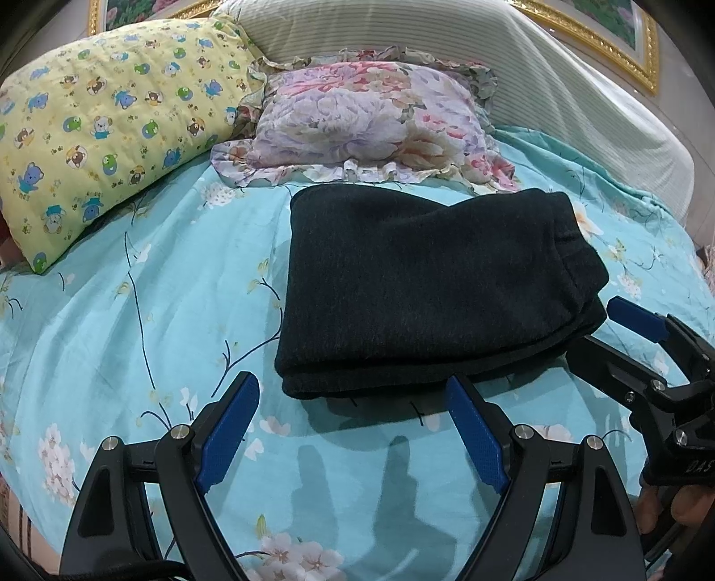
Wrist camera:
range to the black pants at 415,286: 14 cm
distance camera to the turquoise floral bedsheet at 133,313: 18 cm
pixel 398,77 depth: 33 cm
depth of the floral ruffled pillow at 367,120: 33 cm
camera range to pixel 527,149: 39 cm
nearer item, pixel 348,201 vs pixel 162,207: pixel 348,201
pixel 352,388 depth: 12 cm
depth to pixel 542,240: 16 cm
